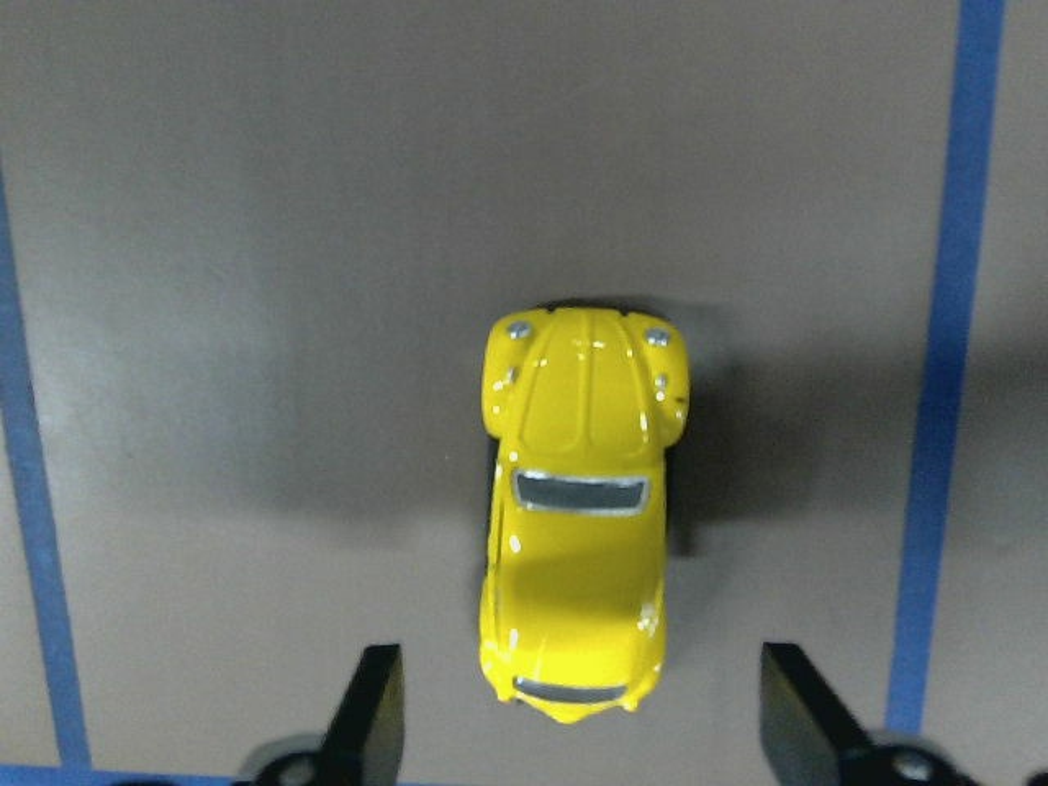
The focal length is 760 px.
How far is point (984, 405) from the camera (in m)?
0.19
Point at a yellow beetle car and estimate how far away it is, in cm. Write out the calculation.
Position in the image: (583, 397)
Opposite edges: (582, 718), (586, 307)
Apparent span = √((586 - 582)² + (718 - 307)²) = 411 px
True span ≈ 9.6 cm
Depth = focal length · true span / apparent span = 760 · 9.6 / 411 = 17.8 cm
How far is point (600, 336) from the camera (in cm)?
17.2
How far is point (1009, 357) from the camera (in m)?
0.19
